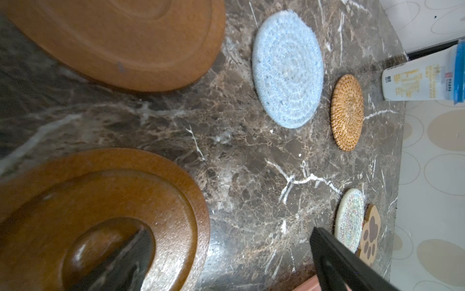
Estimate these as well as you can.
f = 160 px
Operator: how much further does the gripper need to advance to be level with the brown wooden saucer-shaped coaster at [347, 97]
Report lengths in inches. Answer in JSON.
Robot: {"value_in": 7.2}
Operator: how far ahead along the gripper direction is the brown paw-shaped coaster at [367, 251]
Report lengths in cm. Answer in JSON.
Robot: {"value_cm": 13.9}
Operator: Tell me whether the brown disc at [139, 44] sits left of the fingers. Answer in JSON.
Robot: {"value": true}
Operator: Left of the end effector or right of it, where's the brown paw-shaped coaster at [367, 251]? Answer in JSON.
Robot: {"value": "right"}
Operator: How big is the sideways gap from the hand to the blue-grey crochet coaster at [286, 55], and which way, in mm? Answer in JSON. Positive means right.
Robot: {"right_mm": 54}
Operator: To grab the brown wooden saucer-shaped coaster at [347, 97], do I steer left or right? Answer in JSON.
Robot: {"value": "right"}
